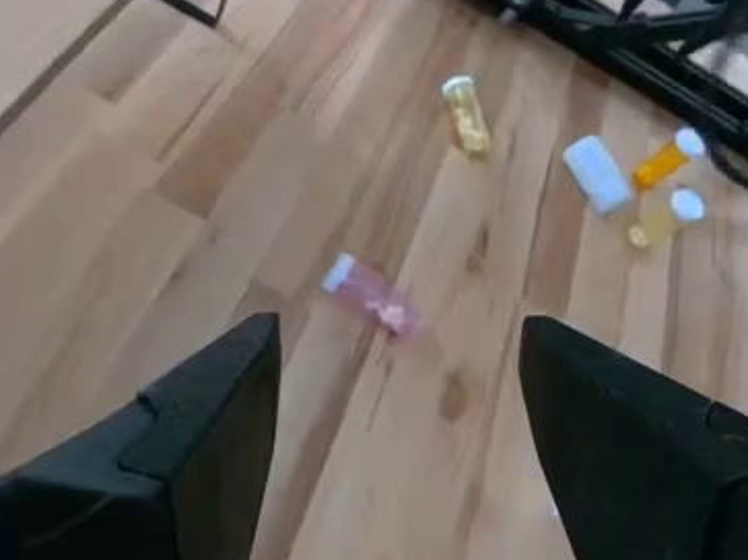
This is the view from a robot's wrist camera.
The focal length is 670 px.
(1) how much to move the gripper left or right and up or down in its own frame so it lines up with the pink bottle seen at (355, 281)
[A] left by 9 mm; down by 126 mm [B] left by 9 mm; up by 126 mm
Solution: A
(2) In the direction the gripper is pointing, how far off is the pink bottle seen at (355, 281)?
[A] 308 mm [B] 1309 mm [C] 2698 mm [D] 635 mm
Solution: A
